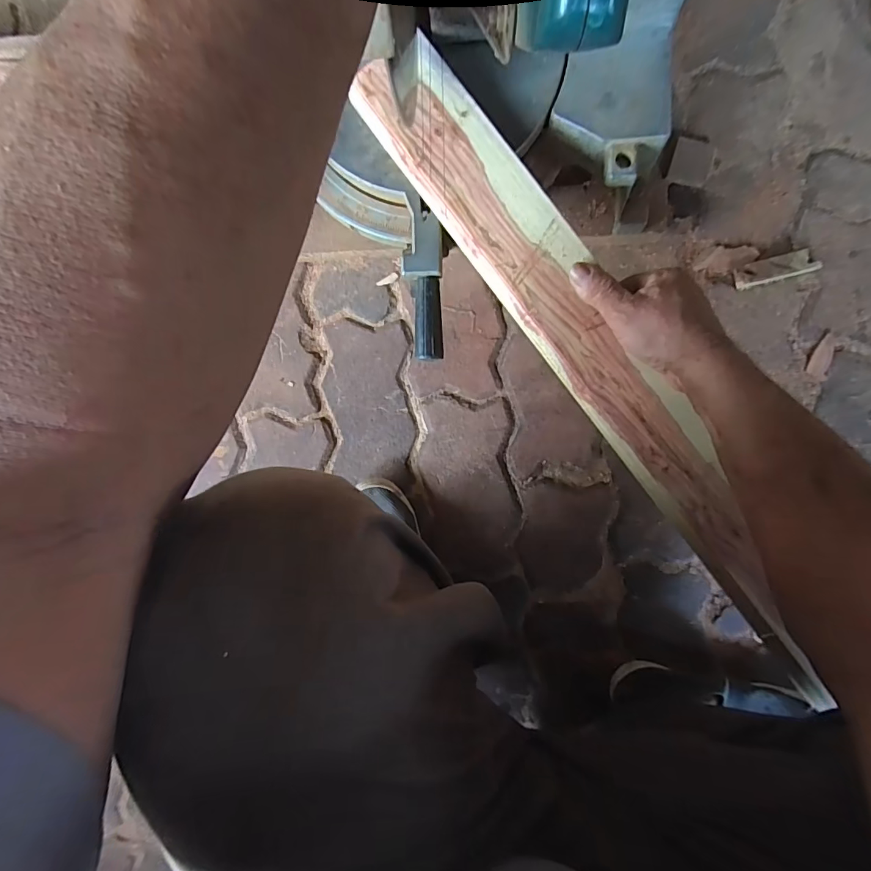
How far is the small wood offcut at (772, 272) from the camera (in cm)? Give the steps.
Edge pixels: (734, 285), (821, 262)
Actual size: about 10.1 cm
Size in the image = sqrt((821 - 734)^2 + (285 - 262)^2) = 90 px
Focal length: about 450 px
Distance from the camera = focal length * actual size / size in the image = 450 * 10.1 / 90 = 50.5 cm
